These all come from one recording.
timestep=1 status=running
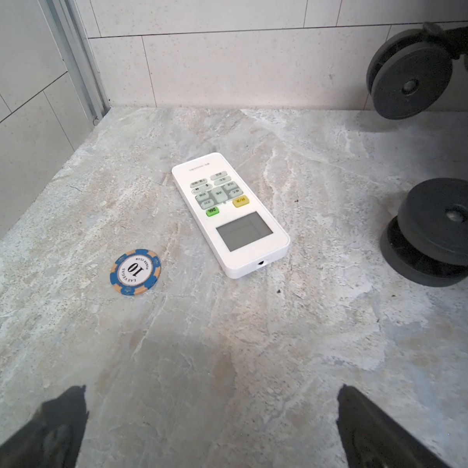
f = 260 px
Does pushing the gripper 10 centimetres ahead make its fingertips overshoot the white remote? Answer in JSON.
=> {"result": false}
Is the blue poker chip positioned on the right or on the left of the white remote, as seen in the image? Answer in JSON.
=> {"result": "left"}
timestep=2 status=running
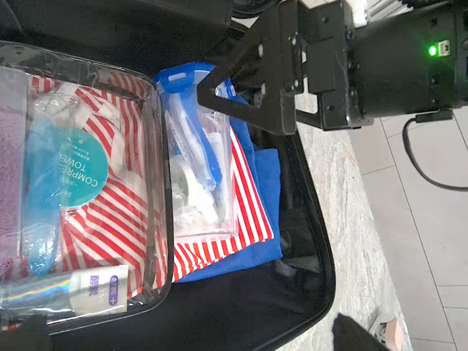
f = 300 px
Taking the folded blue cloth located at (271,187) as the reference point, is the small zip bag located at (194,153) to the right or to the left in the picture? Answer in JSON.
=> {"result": "left"}
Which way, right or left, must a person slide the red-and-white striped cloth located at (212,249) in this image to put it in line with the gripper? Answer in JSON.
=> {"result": "left"}
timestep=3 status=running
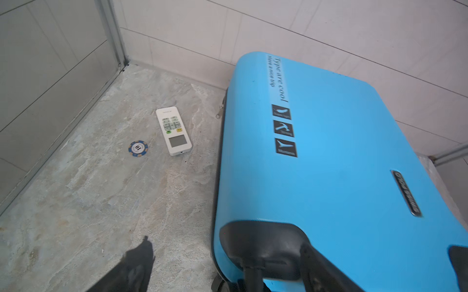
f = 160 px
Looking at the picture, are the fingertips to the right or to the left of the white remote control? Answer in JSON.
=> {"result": "right"}
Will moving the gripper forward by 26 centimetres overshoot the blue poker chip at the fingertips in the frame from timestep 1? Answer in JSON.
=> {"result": true}
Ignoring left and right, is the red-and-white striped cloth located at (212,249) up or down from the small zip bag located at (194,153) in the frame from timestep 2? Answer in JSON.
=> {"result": "down"}
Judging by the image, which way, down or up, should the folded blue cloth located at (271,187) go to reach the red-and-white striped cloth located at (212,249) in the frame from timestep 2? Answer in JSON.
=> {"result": "down"}
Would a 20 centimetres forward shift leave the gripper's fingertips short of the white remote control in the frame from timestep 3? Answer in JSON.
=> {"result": true}
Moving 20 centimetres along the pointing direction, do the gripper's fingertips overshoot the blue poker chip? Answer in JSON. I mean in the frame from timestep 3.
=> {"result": false}
